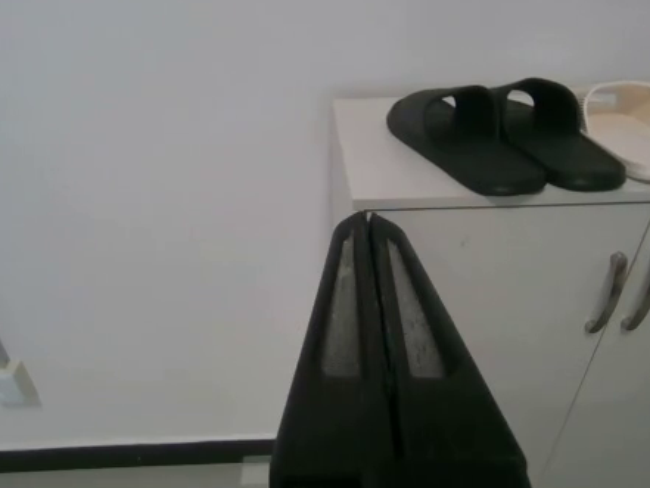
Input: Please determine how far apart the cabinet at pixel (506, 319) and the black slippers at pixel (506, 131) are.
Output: roughly 157 mm
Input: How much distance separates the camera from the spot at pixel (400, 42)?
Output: roughly 526 mm
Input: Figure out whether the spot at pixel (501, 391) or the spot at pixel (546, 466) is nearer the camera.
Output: the spot at pixel (501, 391)
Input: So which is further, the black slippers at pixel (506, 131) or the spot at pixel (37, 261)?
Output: the spot at pixel (37, 261)
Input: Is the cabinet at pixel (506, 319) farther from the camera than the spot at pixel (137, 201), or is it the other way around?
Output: the spot at pixel (137, 201)
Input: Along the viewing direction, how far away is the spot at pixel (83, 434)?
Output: roughly 824 mm
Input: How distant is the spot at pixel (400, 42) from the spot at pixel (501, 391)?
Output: roughly 379 mm
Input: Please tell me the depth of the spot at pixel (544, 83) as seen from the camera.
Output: roughly 411 mm
